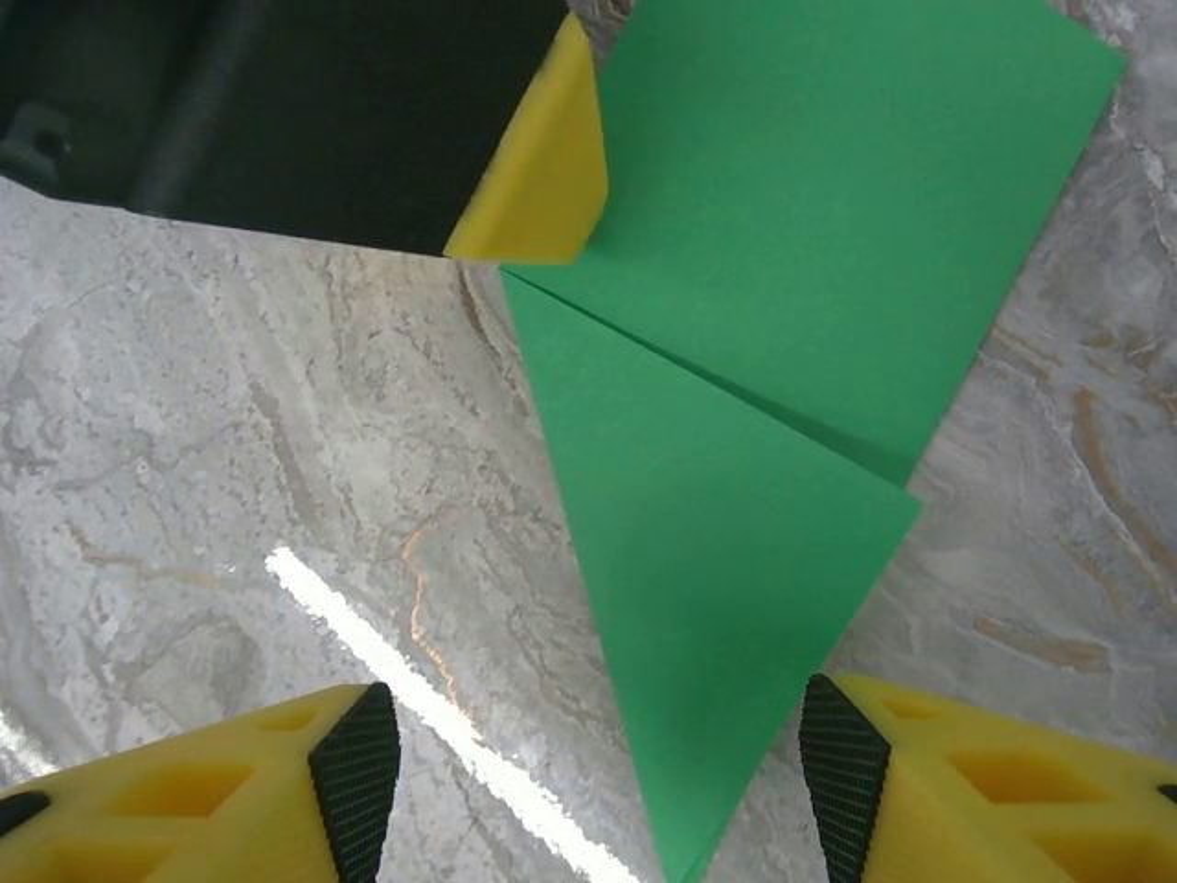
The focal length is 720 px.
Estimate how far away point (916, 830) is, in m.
0.06
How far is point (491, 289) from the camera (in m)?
0.17
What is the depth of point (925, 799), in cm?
6.2
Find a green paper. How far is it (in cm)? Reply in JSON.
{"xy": [839, 173], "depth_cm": 15.0}
